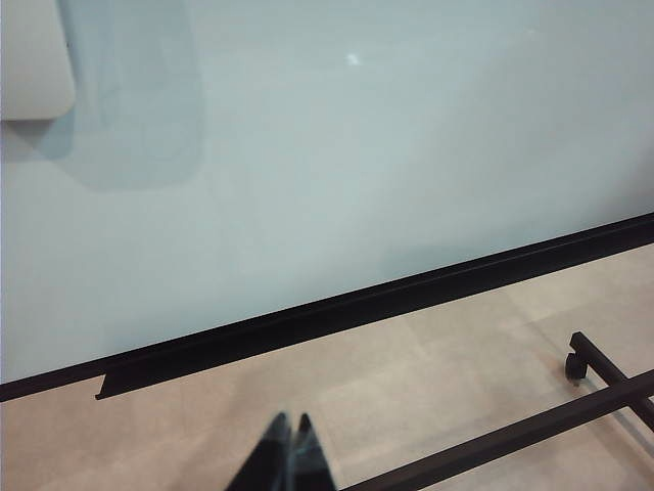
<question>I'd like the distance from the camera to the spot at [290, 52]. Reply in plain English.</question>
<answer>It's about 27.3 cm away.</answer>
<question>Please tell me the depth of the spot at [17, 61] as seen from the camera. Reply in plain English.</question>
<answer>It's 21.0 cm away.</answer>
<question>Depth estimate for the spot at [84, 409], please. Reply in plain English.</question>
<answer>Depth: 32.7 cm.</answer>
<question>Let me know the depth of the spot at [411, 179]. Reply in plain English.</question>
<answer>It's 35.4 cm away.</answer>
